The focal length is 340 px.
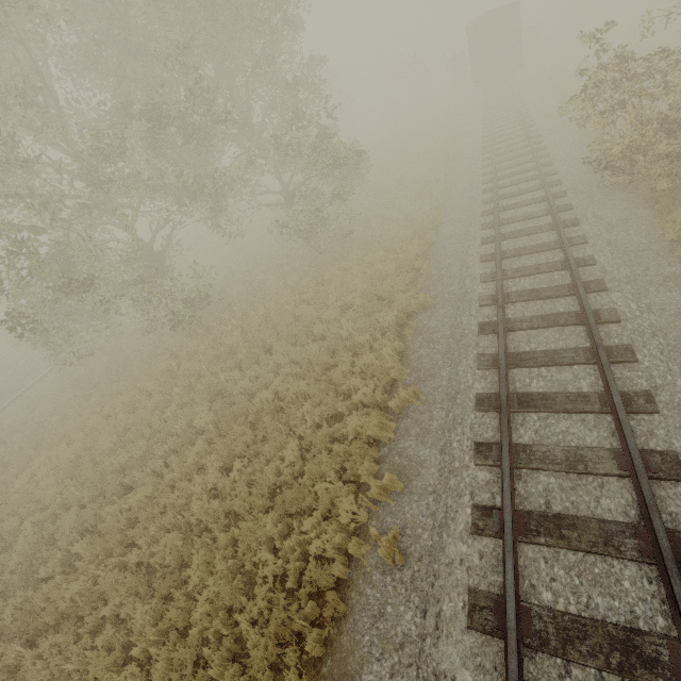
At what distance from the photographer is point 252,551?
20.1 ft

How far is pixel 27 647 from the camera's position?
6.73m

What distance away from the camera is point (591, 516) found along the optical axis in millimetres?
4328

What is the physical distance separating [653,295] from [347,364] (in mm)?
6533

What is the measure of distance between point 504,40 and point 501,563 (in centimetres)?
3215

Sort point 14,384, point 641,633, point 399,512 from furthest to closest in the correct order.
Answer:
point 14,384
point 399,512
point 641,633

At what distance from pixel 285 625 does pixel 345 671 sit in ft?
4.27

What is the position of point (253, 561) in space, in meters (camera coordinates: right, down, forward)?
(-1.61, 4.10, 6.32)

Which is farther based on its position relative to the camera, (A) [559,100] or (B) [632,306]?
(A) [559,100]

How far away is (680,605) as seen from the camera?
10.9 ft

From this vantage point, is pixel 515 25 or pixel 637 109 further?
pixel 515 25

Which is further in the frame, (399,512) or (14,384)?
(14,384)

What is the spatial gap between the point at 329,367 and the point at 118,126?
12.0 metres

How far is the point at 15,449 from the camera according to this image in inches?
494

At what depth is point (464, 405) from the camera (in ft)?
20.6

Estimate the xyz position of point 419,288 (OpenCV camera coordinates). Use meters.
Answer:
(2.46, -1.60, 10.57)

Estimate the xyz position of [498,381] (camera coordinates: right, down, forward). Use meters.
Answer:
(2.93, 0.76, 6.32)

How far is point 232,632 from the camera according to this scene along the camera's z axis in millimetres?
5551

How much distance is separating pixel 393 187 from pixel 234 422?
611 inches

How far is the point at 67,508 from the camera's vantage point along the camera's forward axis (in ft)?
31.1

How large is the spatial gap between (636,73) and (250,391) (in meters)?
13.1

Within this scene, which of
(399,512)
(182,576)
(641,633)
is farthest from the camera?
(182,576)
